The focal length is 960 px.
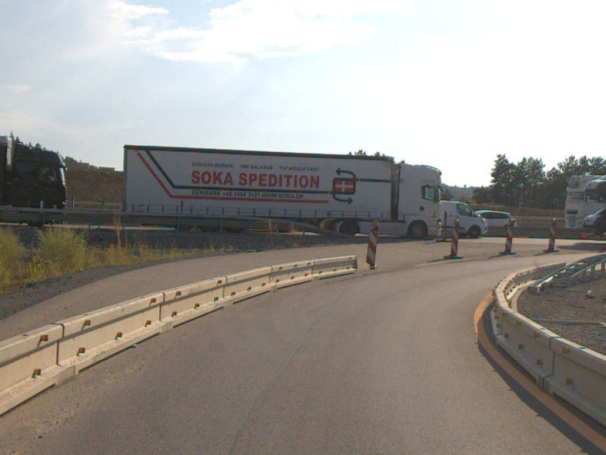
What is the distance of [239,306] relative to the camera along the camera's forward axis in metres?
17.0

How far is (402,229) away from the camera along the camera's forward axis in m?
50.0

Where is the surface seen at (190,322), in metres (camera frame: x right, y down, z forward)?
(-1.66, 1.35, 14.23)

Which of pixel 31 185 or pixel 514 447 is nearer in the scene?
pixel 514 447

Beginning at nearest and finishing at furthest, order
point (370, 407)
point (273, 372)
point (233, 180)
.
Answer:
point (370, 407), point (273, 372), point (233, 180)

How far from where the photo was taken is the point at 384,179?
163 ft

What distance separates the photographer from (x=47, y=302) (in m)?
15.9

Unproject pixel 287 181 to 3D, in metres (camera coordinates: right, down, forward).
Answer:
(-0.75, -2.23, 48.51)

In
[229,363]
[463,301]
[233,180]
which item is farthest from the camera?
[233,180]

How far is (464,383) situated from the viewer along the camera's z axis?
9627mm

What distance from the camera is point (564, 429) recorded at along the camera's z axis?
7.42 meters

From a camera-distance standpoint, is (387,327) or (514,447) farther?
(387,327)

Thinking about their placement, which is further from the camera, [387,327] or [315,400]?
[387,327]

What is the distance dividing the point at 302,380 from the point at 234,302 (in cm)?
792

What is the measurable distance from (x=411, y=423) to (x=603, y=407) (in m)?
1.62

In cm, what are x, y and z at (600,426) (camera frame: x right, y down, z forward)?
(234, 149, 750)

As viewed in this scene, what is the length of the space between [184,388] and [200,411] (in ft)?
3.09

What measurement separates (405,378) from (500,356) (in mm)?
2412

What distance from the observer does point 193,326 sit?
539 inches

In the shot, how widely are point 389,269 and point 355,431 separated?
927 inches

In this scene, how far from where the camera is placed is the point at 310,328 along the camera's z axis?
14309 millimetres

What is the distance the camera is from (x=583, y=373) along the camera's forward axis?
8.58 metres

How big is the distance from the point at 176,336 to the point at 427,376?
3.79 m
